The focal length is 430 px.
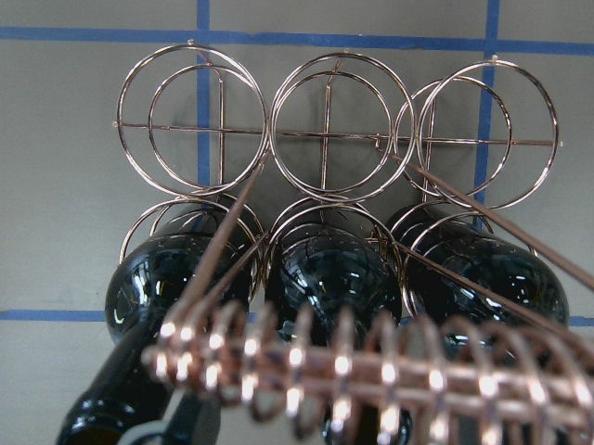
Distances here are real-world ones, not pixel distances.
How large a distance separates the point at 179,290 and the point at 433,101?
0.264 meters

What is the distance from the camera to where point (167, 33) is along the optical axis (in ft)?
1.135

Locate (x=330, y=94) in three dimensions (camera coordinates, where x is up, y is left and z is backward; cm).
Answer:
(10.6, -2.6, -35.6)

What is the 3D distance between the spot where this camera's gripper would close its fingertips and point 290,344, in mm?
64

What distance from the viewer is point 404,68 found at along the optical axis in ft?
1.162

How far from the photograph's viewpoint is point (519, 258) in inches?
8.43

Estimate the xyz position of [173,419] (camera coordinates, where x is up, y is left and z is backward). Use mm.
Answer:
(-53, 34, -115)

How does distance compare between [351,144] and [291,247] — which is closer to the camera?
[291,247]

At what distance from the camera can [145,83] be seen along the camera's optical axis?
0.352 meters

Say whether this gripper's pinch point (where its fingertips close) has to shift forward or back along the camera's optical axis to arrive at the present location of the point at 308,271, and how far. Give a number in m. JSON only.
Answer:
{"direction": "forward", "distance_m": 0.053}

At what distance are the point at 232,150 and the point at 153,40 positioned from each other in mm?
107

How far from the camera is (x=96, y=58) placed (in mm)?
348

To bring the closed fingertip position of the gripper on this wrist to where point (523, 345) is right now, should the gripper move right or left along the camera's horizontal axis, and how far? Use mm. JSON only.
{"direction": "right", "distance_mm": 63}

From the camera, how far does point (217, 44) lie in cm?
34.8

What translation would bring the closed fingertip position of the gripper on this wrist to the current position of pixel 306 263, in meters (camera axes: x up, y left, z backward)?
(0.037, 0.008, -0.056)

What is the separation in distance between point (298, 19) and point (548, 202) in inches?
10.38

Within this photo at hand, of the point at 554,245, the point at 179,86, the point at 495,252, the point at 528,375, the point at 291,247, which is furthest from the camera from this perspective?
the point at 554,245

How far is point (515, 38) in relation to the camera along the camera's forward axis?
352 mm

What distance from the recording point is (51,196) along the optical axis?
0.365 m

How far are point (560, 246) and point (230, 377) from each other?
363 millimetres

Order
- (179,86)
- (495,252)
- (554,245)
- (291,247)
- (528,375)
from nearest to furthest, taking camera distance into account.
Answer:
1. (528,375)
2. (495,252)
3. (291,247)
4. (179,86)
5. (554,245)

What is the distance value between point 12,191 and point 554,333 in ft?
1.325

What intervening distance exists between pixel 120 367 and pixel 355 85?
0.287 m

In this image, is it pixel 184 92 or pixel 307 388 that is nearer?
pixel 307 388

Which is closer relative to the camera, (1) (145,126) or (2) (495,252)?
(2) (495,252)

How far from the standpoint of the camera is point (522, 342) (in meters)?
0.146

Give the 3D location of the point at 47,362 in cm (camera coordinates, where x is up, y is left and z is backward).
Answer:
(-12.7, 22.8, -39.0)
